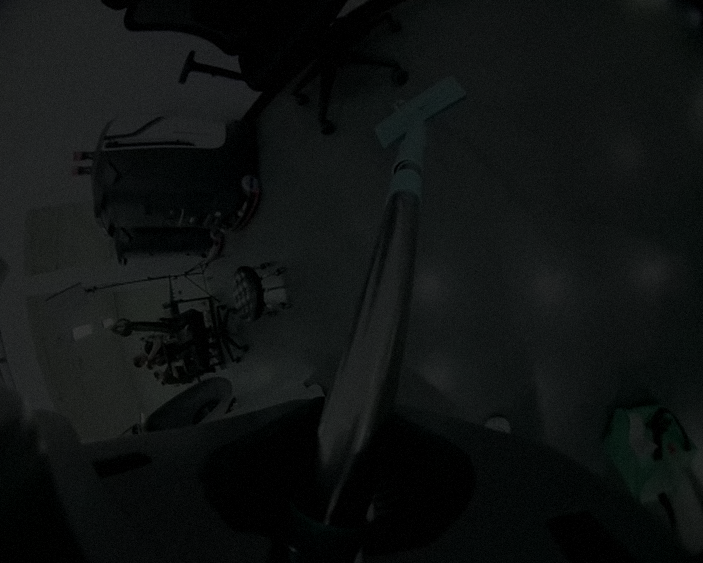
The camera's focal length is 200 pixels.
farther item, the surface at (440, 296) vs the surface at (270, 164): The surface at (270, 164).
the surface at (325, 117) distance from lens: 80.3 centimetres.
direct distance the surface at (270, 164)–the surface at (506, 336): 156.1 centimetres.
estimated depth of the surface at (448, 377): 66.6 centimetres.
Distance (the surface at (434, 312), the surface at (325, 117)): 97.2 centimetres.
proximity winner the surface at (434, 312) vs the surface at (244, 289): The surface at (434, 312).
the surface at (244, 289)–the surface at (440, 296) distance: 104.1 centimetres.
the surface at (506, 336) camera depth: 54.6 centimetres.
